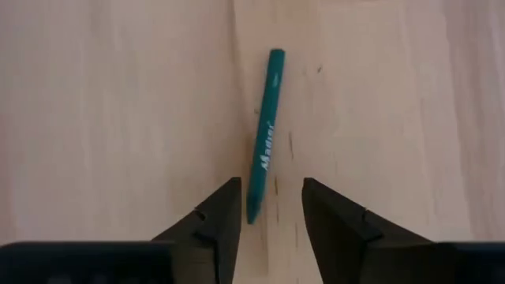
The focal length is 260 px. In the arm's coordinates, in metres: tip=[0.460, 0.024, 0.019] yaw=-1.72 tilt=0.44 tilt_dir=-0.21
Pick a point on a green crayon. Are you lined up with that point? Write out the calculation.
Green crayon: pixel (264, 136)
Where the gripper would land: (269, 183)
Offset right in the image ≈ -0.004 m
Offset up in the image ≈ 0.024 m
Image right, in the arm's axes = (cos(yaw), sin(yaw)) = (cos(-1.72), sin(-1.72)) = (-0.149, -0.989)
Image up, in the arm's axes = (-sin(yaw), cos(yaw)) = (0.989, -0.149)
Move = offset right * image right + offset up * image up = -0.004 * (-0.149, -0.989) + 0.024 * (0.989, -0.149) = (0.024, 0.000) m
Target = tip + move = (0.460, 0.024) + (0.024, 0.000) = (0.484, 0.024) m
Length of the move = sqrt(0.024^2 + 0.000^2) = 0.024 m
Lined up (within 0.02 m)? 0.024 >= 0.02, so no
